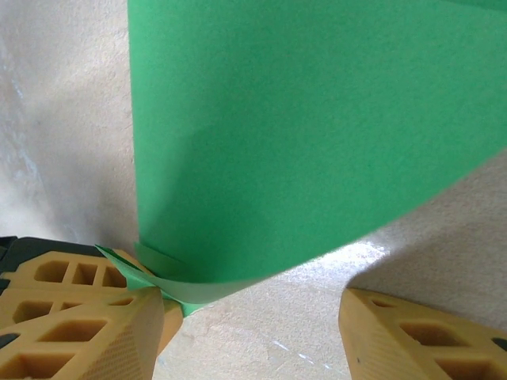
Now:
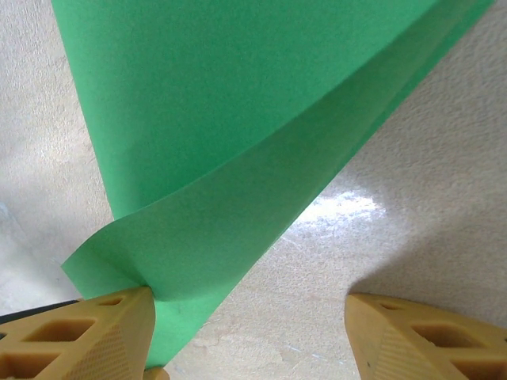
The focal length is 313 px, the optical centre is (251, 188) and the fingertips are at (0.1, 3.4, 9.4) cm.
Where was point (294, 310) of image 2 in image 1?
[289, 302]
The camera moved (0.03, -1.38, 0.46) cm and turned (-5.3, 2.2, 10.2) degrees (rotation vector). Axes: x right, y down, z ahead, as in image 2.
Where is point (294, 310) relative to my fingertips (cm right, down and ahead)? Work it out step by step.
Same point in image 1: (289, 302)
Lens distortion: small
Without the rotation = (289, 302) rotated by (5.3, -2.2, -10.2) degrees = (292, 263)
Parallax in y = 263 - 310 = -47 px
Pixels from centre = 263 - 188 = 75 px
Depth = (focal length * move down - pixels from centre * move ahead) / parallax = (313 * (-1.38) - 75 * 0.46) / (-47) = (-431.94 - 34.5) / (-47) = -466.44 / (-47) = 9.9 cm
Right of the camera = (x - centre x) * depth / focal length = (294 - 251) * 9.9 / 313 = 1.4 cm
Down from the camera = (y - centre y) * depth / focal length = (310 - 188) * 9.9 / 313 = 3.9 cm
Offset = (right, down, depth) - fingertips = (1.4, 3.9, 9.9) - (0.1, 3.4, 9.4) = (1.3, 0.5, 0.5) cm
If I closed now, would that point be between the fingertips? yes
